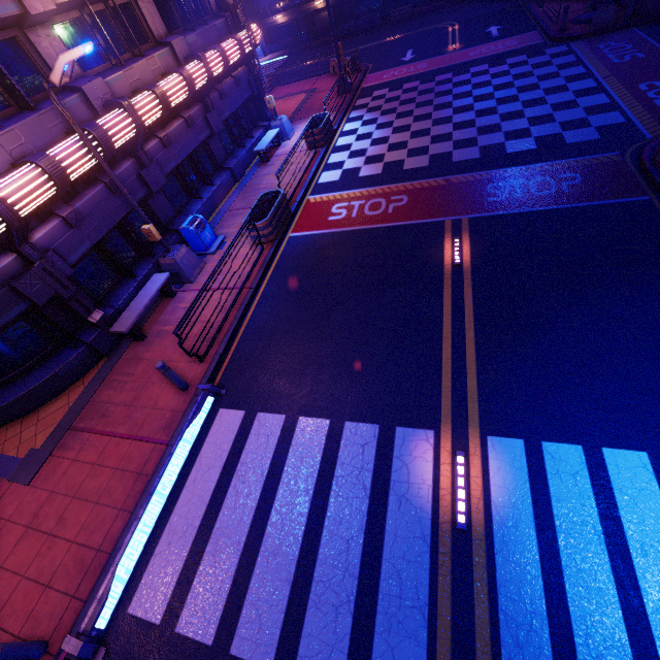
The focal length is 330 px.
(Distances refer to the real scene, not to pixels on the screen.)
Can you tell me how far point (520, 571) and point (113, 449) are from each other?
8293mm

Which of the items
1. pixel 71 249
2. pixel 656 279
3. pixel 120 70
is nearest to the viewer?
pixel 656 279

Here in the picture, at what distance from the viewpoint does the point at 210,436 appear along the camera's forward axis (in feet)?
24.3

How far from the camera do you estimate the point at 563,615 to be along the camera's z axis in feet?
14.0

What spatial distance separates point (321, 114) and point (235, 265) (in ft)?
34.3

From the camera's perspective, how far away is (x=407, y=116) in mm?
16500

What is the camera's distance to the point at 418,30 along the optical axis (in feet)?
92.6

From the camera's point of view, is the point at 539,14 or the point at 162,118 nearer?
the point at 162,118

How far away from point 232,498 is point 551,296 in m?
8.02

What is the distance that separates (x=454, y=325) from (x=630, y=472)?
12.7ft

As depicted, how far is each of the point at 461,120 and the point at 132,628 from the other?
62.8 feet

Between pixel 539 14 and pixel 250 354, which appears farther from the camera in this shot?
pixel 539 14

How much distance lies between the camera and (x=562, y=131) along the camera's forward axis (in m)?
11.8

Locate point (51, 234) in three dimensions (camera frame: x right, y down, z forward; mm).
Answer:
(-7344, -2511, 8688)

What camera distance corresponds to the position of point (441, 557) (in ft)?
16.3

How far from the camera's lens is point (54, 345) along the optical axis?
30.6ft

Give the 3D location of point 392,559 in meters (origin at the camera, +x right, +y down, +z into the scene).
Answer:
(0.97, 3.55, 5.11)

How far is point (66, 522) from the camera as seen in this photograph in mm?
6773

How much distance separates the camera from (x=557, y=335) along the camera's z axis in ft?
22.3

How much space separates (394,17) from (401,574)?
44721 mm

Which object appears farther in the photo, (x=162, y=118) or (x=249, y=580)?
(x=162, y=118)

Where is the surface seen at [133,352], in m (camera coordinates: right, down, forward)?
(-5.83, 0.66, 9.80)

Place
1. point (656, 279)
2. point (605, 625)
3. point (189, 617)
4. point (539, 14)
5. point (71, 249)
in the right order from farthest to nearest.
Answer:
point (539, 14)
point (71, 249)
point (656, 279)
point (189, 617)
point (605, 625)
